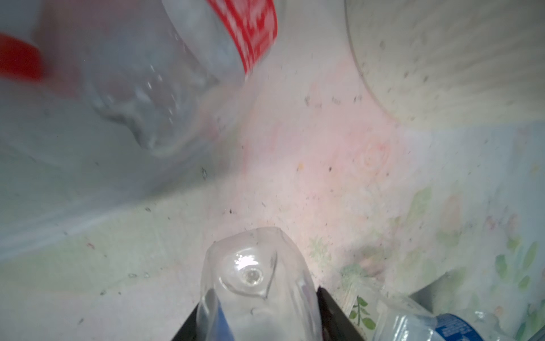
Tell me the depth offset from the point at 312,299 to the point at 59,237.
5.9 centimetres
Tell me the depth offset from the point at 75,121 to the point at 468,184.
13.1 centimetres
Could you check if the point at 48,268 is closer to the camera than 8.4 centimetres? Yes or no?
no
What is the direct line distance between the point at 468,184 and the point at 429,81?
19.9 centimetres
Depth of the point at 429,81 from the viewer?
14.1 centimetres
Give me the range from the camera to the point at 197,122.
14.4 centimetres
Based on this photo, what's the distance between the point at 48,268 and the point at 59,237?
2.1 centimetres
